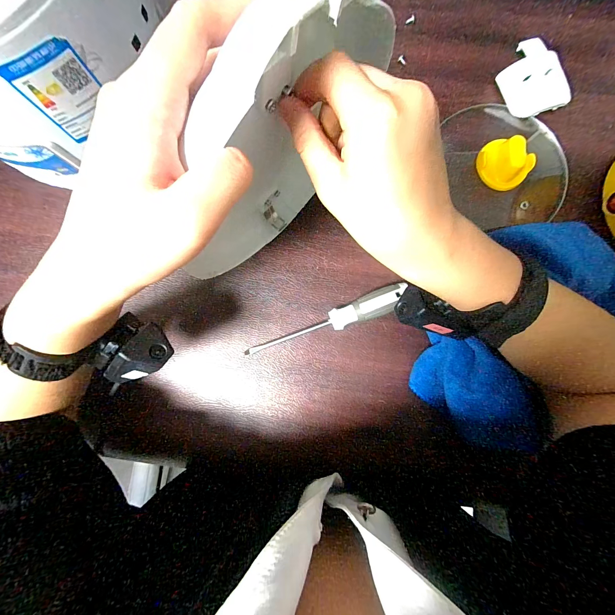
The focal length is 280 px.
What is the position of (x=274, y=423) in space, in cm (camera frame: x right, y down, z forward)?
(-3.6, 12.6, 30.9)

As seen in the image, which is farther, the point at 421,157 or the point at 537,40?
the point at 537,40

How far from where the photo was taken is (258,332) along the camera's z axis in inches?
12.47

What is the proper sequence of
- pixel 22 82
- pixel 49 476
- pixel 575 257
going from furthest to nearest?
pixel 575 257 → pixel 49 476 → pixel 22 82

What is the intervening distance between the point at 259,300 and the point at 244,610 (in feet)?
0.790

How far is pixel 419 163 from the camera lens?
14.4 centimetres

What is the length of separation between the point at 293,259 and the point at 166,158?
209 millimetres

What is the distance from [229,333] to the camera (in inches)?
12.52

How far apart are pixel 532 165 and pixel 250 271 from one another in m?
0.323

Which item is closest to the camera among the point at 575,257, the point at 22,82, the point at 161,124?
the point at 161,124

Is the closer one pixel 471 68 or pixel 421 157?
pixel 421 157

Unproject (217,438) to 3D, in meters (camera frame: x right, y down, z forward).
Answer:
(-0.099, 0.144, 0.311)

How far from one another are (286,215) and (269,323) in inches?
4.82

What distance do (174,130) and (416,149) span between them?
0.364 feet

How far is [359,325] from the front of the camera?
0.315 meters

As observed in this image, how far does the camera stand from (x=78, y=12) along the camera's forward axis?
0.174m

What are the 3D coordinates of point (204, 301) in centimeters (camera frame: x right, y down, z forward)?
(-11.5, -0.7, 31.8)

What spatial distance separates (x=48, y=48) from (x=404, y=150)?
8.92 inches

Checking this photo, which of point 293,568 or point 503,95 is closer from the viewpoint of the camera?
point 293,568

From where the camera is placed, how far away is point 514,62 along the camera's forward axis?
323 millimetres

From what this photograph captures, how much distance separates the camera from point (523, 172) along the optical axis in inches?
11.93

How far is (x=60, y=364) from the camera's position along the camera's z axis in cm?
18.5

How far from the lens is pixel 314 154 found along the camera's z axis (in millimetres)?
159
